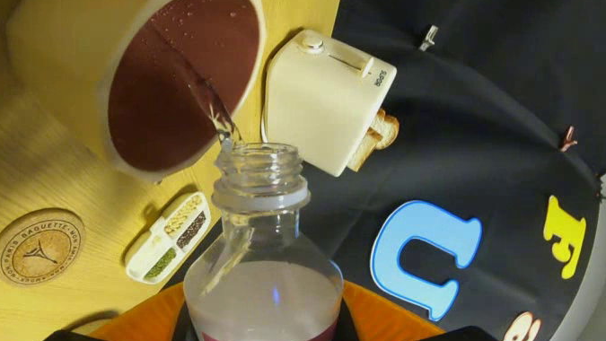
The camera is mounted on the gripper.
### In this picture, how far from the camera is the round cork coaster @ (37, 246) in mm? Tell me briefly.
140 mm, roughly.

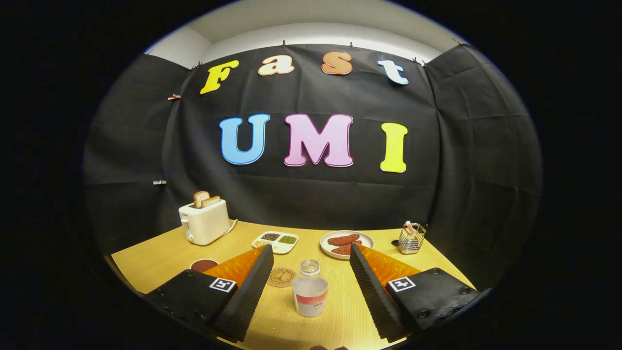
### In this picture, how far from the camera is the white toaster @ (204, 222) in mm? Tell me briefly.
462 mm, roughly.

